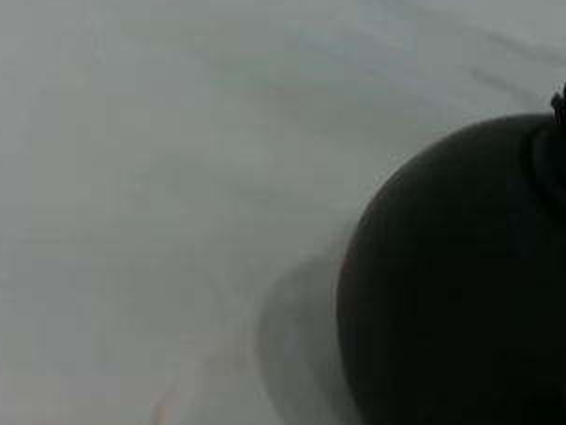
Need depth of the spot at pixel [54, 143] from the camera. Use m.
around 0.402 meters

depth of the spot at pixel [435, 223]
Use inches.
around 11.3 inches

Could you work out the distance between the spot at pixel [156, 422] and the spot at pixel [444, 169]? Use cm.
around 10.2 centimeters

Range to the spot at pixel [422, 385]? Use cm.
around 27.9 centimeters

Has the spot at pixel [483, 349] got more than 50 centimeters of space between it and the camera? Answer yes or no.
no

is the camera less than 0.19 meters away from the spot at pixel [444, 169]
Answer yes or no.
no

